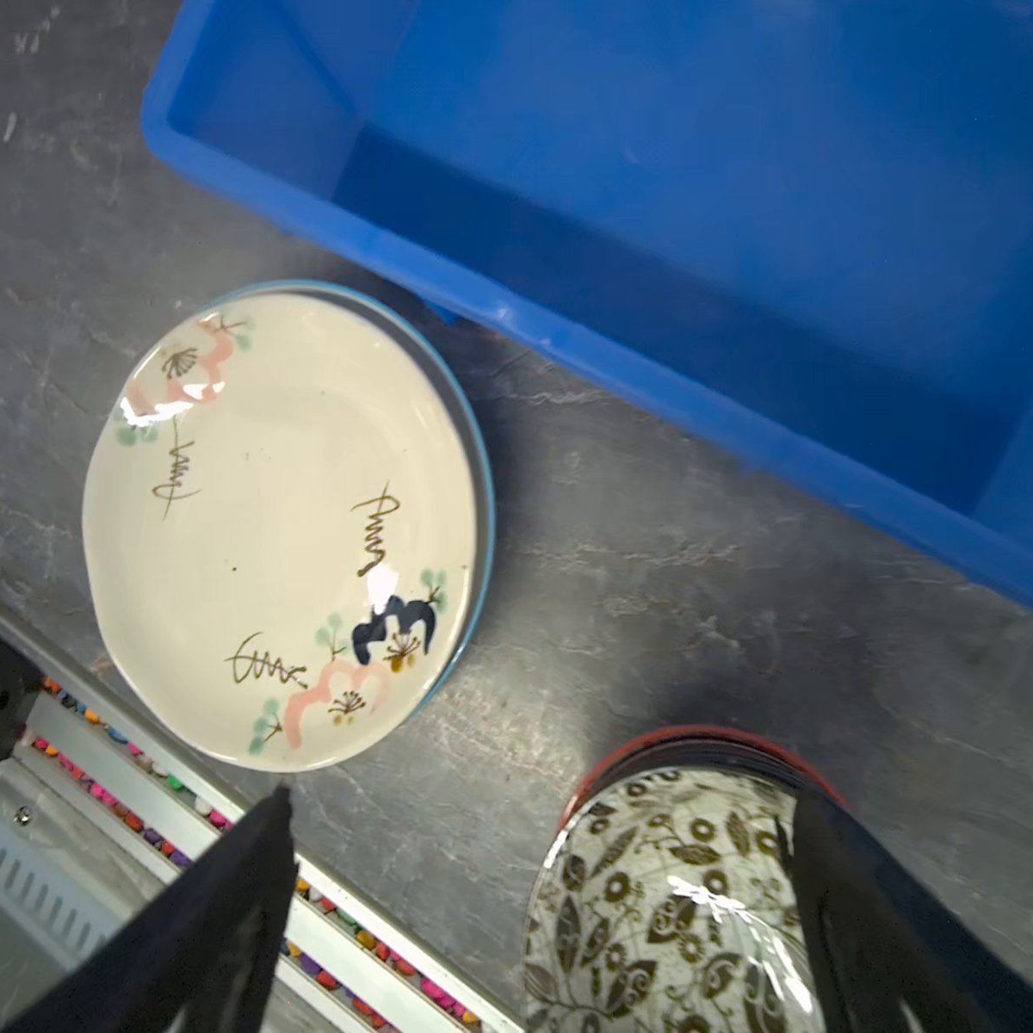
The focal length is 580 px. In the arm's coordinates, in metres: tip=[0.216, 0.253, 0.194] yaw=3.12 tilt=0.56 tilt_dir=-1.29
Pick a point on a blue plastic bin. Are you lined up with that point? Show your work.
Blue plastic bin: pixel (960, 249)
Spot straight below the gripper: (607, 637)
Error right in the picture ~ 0.153 m
Error up in the picture ~ 0.158 m
Picture right, in the arm's axes = (cos(yaw), sin(yaw)) = (cos(3.12), sin(3.12)) = (-1.000, 0.022)
Picture up, in the arm's axes = (-sin(yaw), cos(yaw)) = (-0.022, -1.000)
Move = error right * picture right + error up * picture up = 0.153 * (-1.000, 0.022) + 0.158 * (-0.022, -1.000) = (-0.156, -0.155) m
Target = tip + move = (0.216, 0.253) + (-0.156, -0.155) = (0.060, 0.098) m
Distance to move = sqrt((-0.156)**2 + (-0.155)**2) = 0.220 m
Lined up (within 0.02 m)? 0.220 >= 0.02, so no
